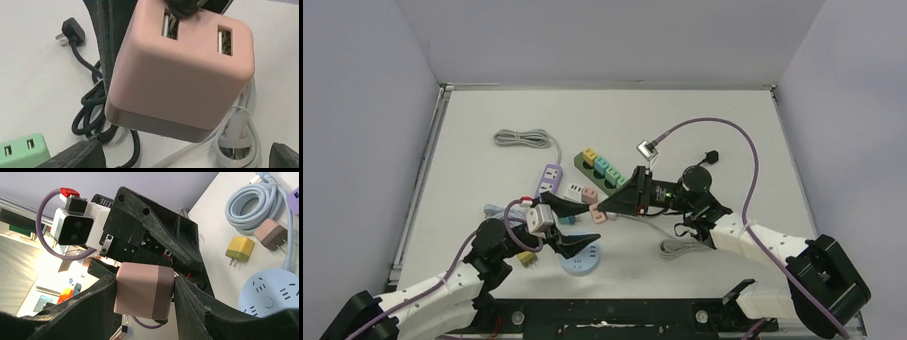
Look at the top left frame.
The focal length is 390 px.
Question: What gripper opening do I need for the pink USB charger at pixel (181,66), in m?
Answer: Around 0.040 m.

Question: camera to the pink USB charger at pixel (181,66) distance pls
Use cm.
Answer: Around 11.3 cm.

